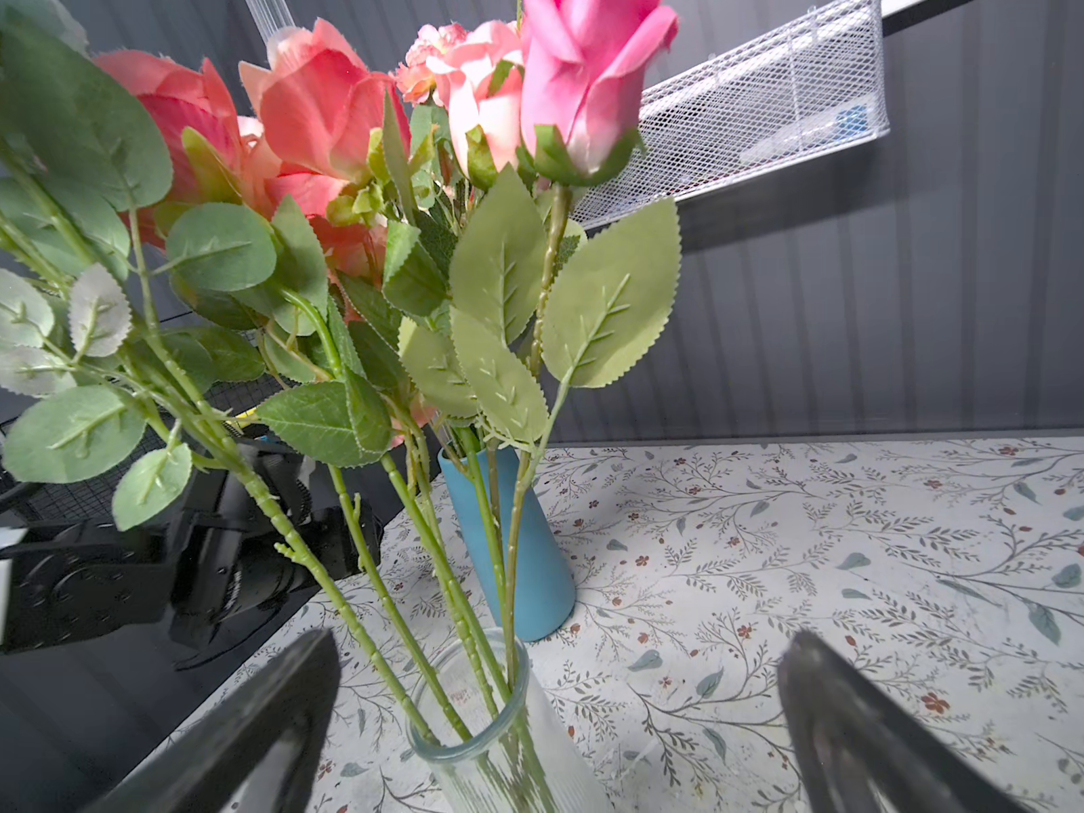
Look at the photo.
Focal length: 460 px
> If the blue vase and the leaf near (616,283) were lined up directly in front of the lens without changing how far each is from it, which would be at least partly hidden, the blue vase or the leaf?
the blue vase
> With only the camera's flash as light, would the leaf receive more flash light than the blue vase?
yes
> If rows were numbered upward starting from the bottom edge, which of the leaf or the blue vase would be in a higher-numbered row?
the leaf
